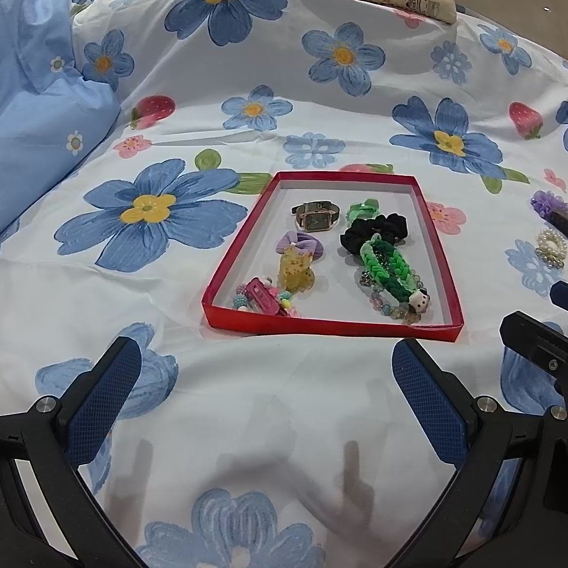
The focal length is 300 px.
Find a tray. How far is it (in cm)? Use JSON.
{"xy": [336, 306], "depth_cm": 26.2}
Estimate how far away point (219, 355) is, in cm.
17.7
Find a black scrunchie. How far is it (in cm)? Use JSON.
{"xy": [393, 229], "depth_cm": 30.9}
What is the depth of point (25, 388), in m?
0.164
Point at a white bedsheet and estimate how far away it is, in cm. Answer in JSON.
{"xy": [284, 452], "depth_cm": 13.1}
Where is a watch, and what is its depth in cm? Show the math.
Pixel: (314, 216)
Opposite edges: (295, 218), (338, 215)
Size in pixels = √((338 - 295)² + (218 - 215)²) = 43 px
True size ≈ 5.5 cm
Depth = focal length × true size / size in pixels = 300 × 5.5 / 43 = 38.4 cm
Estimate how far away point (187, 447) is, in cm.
13.2
